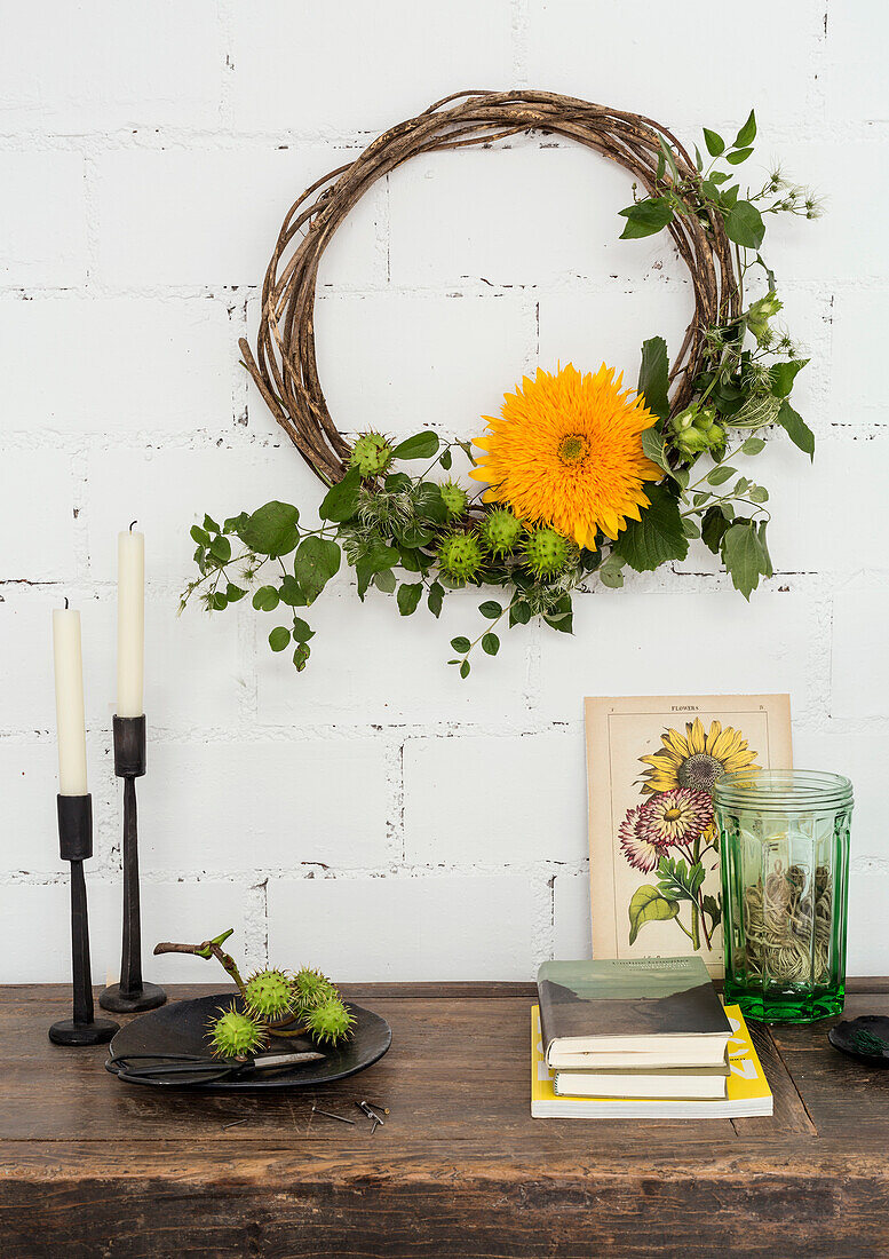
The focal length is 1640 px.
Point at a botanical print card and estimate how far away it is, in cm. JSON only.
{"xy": [667, 814], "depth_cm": 143.9}
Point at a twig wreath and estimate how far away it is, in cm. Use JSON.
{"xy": [550, 428], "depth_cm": 135.9}
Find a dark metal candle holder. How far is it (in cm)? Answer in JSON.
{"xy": [132, 952], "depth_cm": 137.7}
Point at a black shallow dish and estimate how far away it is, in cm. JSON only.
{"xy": [192, 1040], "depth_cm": 128.0}
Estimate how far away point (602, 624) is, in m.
1.445
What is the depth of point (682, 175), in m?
1.378
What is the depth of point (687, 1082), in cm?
120.8
